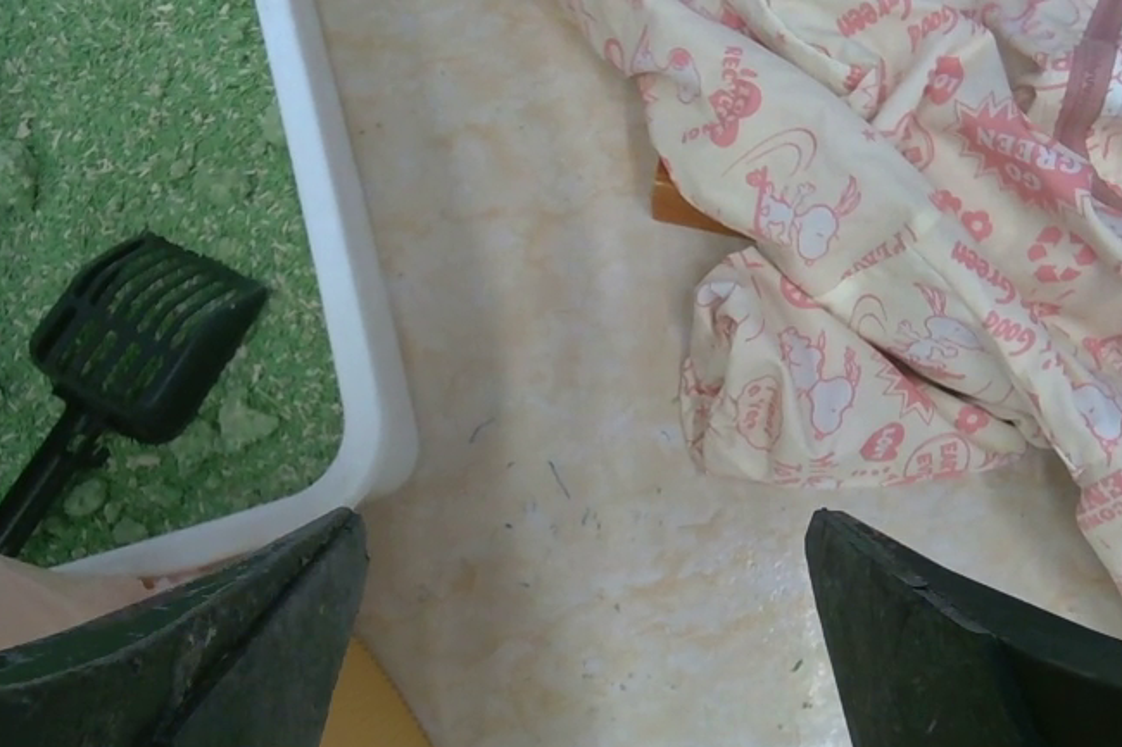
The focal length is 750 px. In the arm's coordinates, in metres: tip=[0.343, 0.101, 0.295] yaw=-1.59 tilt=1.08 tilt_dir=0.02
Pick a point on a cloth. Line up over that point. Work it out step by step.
Cloth: at (1022, 180)
Where the gripper would land: (632, 558)
Gap right in the image ≈ 0.179 m
Gap up in the image ≈ 0.164 m
Image right, in the arm's axes = (cos(yaw), sin(yaw)) = (cos(-1.59), sin(-1.59)) = (-0.019, -1.000)
Image up, in the arm's axes = (-sin(yaw), cos(yaw)) = (1.000, -0.019)
Move = gap right × image right + gap up × image up = 0.179 × (-0.019, -1.000) + 0.164 × (1.000, -0.019) = (0.161, -0.182) m
Target = tip + move = (0.343, 0.101) + (0.161, -0.182) = (0.504, -0.081) m
Distance to move = √(0.161² + (-0.182)²) = 0.243 m
Lined up before the move (within 0.02 m)? 0.243 ≥ 0.02, so no
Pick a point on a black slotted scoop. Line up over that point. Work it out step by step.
Black slotted scoop: at (138, 335)
Where the gripper would land: (632, 558)
Gap right in the image ≈ -0.274 m
Gap up in the image ≈ 0.119 m
Image right, in the arm's axes = (cos(yaw), sin(yaw)) = (cos(-1.59), sin(-1.59)) = (-0.019, -1.000)
Image up, in the arm's axes = (-sin(yaw), cos(yaw)) = (1.000, -0.019)
Move = gap right × image right + gap up × image up = -0.274 × (-0.019, -1.000) + 0.119 × (1.000, -0.019) = (0.124, 0.272) m
Target = tip + move = (0.343, 0.101) + (0.124, 0.272) = (0.467, 0.373) m
Distance to move = √(0.124² + 0.272²) = 0.299 m
Lined up before the move (within 0.02 m)? 0.299 ≥ 0.02, so no
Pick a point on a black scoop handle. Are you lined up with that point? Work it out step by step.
Black scoop handle: at (73, 452)
Where the gripper would land: (632, 558)
Gap right in the image ≈ -0.314 m
Gap up in the image ≈ 0.055 m
Image right, in the arm's axes = (cos(yaw), sin(yaw)) = (cos(-1.59), sin(-1.59)) = (-0.019, -1.000)
Image up, in the arm's axes = (-sin(yaw), cos(yaw)) = (1.000, -0.019)
Move = gap right × image right + gap up × image up = -0.314 × (-0.019, -1.000) + 0.055 × (1.000, -0.019) = (0.061, 0.313) m
Target = tip + move = (0.343, 0.101) + (0.061, 0.313) = (0.404, 0.414) m
Distance to move = √(0.061² + 0.313²) = 0.319 m
Lined up (within 0.02 m)? 0.319 ≥ 0.02, so no
